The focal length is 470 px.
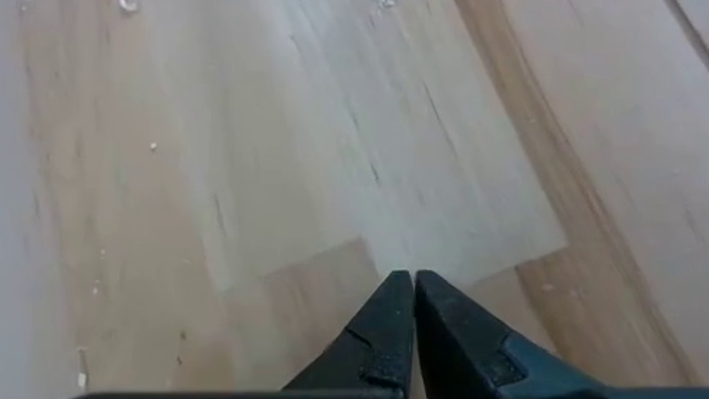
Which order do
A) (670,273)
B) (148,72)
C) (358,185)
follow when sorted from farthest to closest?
(148,72)
(358,185)
(670,273)

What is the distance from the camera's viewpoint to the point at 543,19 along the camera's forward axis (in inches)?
4.55

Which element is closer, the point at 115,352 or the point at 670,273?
the point at 670,273

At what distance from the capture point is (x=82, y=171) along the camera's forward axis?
0.480 ft

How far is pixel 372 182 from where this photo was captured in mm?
119

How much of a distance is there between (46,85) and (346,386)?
0.153 meters

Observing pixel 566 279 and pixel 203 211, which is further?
pixel 203 211

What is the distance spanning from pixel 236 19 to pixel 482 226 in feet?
0.308

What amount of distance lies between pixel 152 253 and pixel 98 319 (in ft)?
0.081

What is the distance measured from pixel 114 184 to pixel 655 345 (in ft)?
0.483

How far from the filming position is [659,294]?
0.096 m

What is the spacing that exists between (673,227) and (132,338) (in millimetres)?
138

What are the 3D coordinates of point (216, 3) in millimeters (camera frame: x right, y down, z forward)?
(-41, -59, 145)

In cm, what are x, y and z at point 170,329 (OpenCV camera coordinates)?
(-5.0, 3.5, 12.7)

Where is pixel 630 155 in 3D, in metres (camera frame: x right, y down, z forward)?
(0.063, -0.010, 0.103)

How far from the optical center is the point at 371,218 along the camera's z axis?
117mm

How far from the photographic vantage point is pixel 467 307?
8.3cm

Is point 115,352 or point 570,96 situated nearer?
point 570,96

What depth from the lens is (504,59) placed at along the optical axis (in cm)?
11.6

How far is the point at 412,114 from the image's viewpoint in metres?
0.120

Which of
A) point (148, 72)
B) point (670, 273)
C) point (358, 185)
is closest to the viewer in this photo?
point (670, 273)

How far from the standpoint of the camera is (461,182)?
113mm

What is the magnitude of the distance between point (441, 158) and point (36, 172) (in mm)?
126
